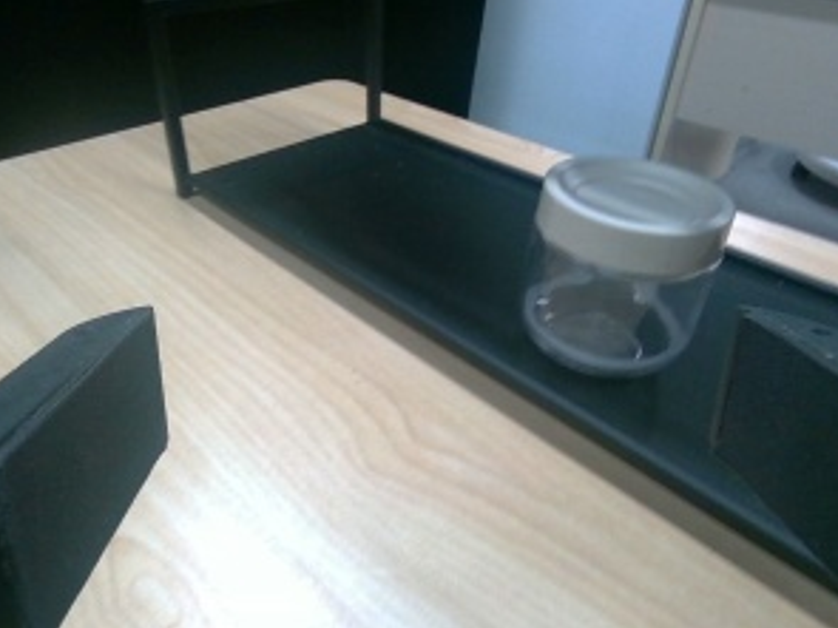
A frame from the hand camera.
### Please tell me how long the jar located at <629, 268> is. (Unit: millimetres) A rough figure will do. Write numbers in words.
one hundred four millimetres

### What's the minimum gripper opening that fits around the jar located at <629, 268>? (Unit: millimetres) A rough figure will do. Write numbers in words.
seventy-two millimetres

